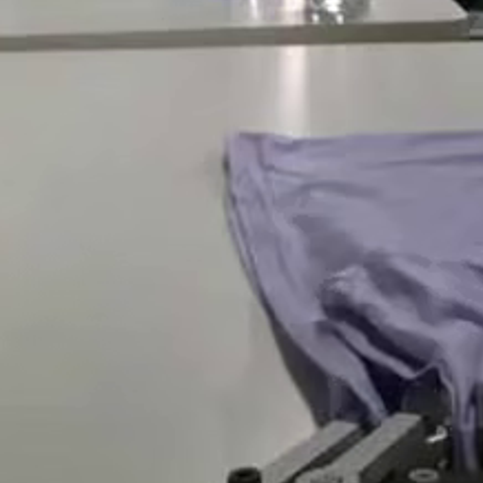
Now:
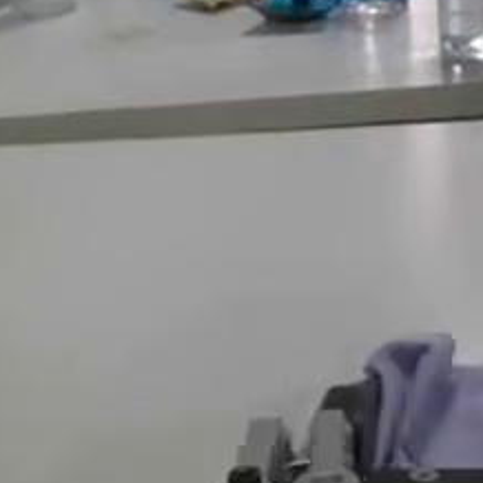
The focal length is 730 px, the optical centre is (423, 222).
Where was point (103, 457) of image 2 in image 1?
[108, 183]
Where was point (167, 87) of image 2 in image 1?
[102, 22]
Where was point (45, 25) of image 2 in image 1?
out of view
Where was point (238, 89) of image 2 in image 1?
[156, 25]
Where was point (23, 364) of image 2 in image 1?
[48, 152]
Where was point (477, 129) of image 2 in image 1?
[324, 50]
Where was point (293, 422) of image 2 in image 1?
[211, 169]
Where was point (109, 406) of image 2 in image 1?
[106, 166]
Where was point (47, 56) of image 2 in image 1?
out of view
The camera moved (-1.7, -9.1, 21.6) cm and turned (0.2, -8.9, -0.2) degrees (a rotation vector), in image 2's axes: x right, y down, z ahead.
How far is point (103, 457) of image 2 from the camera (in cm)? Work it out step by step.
Match in image 1: (108, 183)
Lens distortion: small
With the camera's turn undone = (108, 183) rotated by (-0.2, 8.9, 0.2) degrees = (235, 187)
Shift in y = 187 - 457 = -270 px
Pixels from centre = 187 - 222 = -35 px
Depth = (focal length × move down - pixels from centre × move ahead) / shift = (730 × (-9.1) - (-35) × 21.6) / (-270) = (-6643 - (-756)) / (-270) = -5887 / (-270) = 21.8 cm
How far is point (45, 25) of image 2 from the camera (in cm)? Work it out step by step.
Match in image 1: out of view, so can't triangulate
Depth by eye ≈ 64.0 cm
